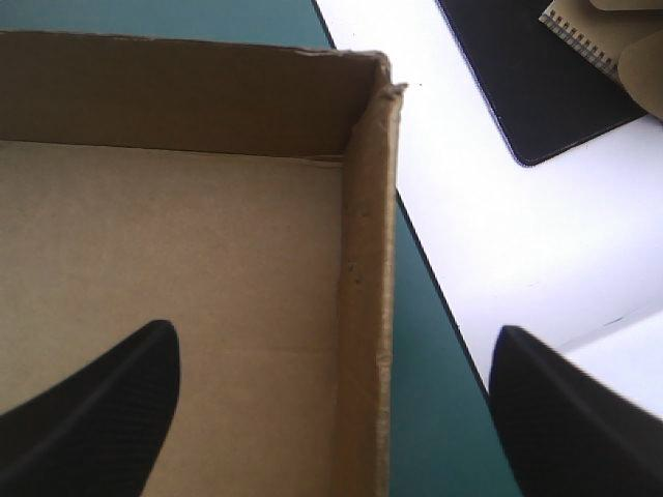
Pick the farther one: the spot at pixel [214, 18] or the spot at pixel [154, 421]. Tell me briefly.
Answer:
The spot at pixel [214, 18], by depth.
Which sits in front relative to the camera, the spot at pixel [66, 266] or the spot at pixel [432, 216]? Tell me briefly.
Answer:
The spot at pixel [66, 266] is the nearer one.
What depth does the camera see the spot at pixel [651, 303] at? Tell me briefly.
Answer:
The depth is 28.6 centimeters.
Let me know the depth of the spot at pixel [247, 145]. Tell me briefly.
Answer:
The camera is 25.2 centimeters from the spot at pixel [247, 145].
